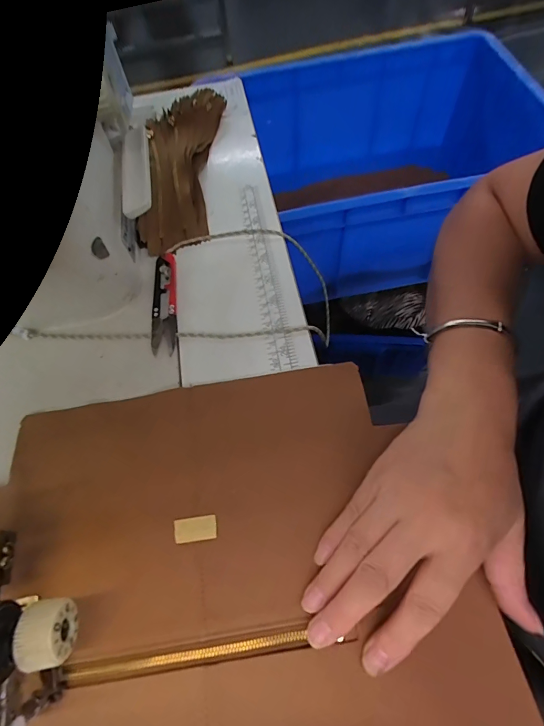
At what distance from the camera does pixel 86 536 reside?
25.6cm

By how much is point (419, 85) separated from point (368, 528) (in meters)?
0.764

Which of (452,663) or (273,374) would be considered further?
(273,374)

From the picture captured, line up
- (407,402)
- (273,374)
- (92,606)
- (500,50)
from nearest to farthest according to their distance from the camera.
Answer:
(92,606), (273,374), (500,50), (407,402)

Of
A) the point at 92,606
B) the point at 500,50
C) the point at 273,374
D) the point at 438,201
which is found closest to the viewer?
the point at 92,606

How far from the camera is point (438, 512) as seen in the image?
0.210 metres

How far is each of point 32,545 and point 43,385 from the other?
0.121m

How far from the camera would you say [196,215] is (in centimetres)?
38.2

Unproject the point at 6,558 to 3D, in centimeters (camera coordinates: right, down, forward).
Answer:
(-15.2, 11.2, 22.0)

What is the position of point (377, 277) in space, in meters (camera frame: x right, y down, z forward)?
(0.175, -0.141, 0.638)

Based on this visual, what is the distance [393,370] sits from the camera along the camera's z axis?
0.879 metres

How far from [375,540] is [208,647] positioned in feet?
0.383

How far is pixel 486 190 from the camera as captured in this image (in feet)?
1.017

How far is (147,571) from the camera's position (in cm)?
24.5

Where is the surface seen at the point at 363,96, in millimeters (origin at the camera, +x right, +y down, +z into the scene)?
(162, -472, 684)

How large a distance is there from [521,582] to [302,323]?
8.87 inches

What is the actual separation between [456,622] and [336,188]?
0.745 metres

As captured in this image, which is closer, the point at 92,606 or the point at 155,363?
the point at 92,606

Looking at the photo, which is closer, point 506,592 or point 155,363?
point 506,592

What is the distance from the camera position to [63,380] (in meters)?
0.315

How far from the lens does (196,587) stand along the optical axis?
0.789 feet

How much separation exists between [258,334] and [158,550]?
0.175 m

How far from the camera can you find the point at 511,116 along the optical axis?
2.015 feet
